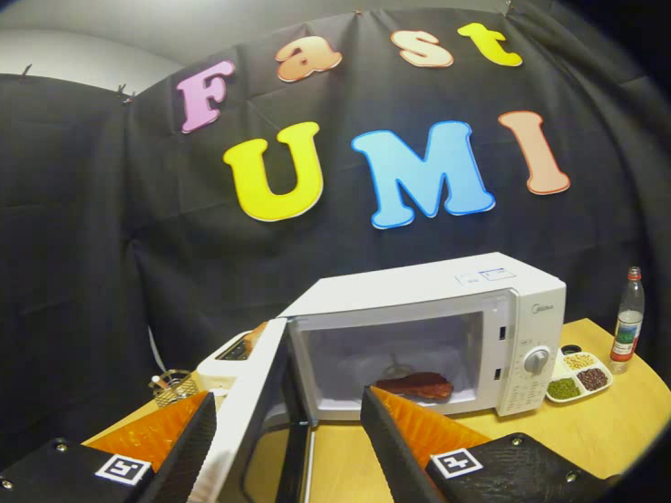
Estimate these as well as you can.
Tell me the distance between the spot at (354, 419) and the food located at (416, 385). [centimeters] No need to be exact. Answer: 11 centimeters
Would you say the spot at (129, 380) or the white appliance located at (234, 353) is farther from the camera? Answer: the spot at (129, 380)
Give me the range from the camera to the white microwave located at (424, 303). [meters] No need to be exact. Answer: 0.32 meters
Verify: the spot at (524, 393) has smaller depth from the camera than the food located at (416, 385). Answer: yep
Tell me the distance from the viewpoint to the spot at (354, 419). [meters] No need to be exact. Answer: 0.38 meters
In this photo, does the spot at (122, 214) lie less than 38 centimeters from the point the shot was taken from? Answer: nope
